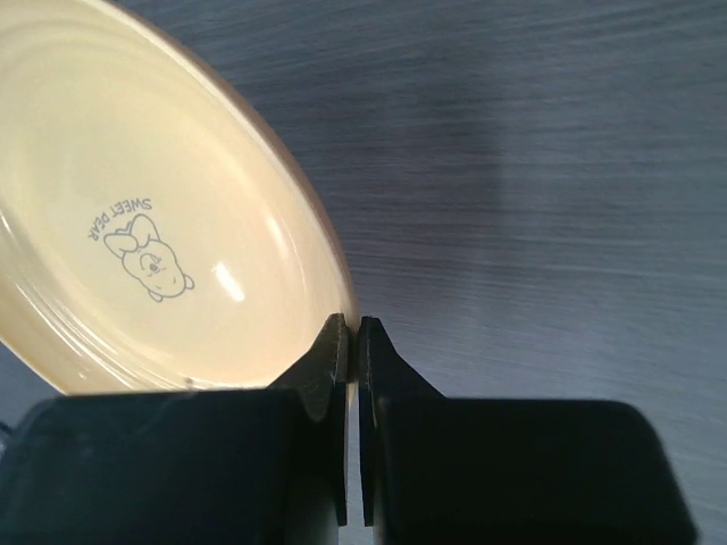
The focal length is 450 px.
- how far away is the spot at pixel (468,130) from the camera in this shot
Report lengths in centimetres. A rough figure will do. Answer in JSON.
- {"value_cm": 23}
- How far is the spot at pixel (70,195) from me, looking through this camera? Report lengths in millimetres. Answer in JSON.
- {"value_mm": 169}
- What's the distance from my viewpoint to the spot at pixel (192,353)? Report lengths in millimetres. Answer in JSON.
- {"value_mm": 190}
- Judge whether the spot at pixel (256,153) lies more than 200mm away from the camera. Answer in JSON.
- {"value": false}
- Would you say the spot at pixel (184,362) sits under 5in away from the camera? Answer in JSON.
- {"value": false}
